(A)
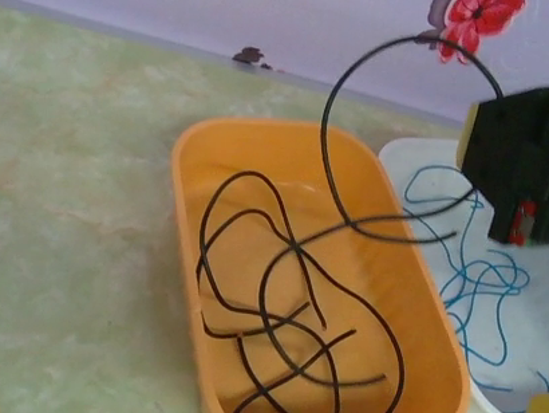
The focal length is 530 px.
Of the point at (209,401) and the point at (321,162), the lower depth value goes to the point at (209,401).
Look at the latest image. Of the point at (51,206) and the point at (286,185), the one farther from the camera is the point at (286,185).
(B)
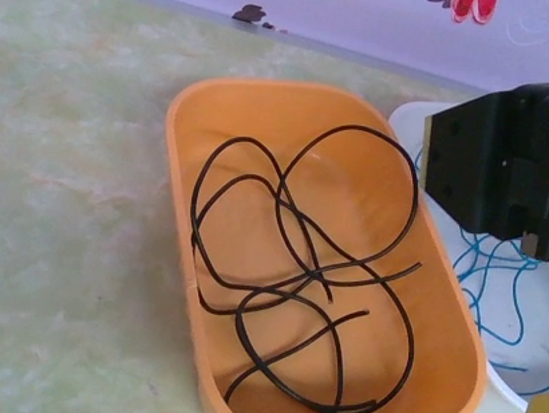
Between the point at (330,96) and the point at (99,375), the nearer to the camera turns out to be the point at (99,375).
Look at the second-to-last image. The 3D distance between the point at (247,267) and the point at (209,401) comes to 14cm.
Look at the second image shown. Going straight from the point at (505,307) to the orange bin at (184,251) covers 27cm.
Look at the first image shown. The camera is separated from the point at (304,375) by 35cm.
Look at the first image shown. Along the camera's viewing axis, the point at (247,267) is 39cm out.
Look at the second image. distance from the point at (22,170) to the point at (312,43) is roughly 33cm
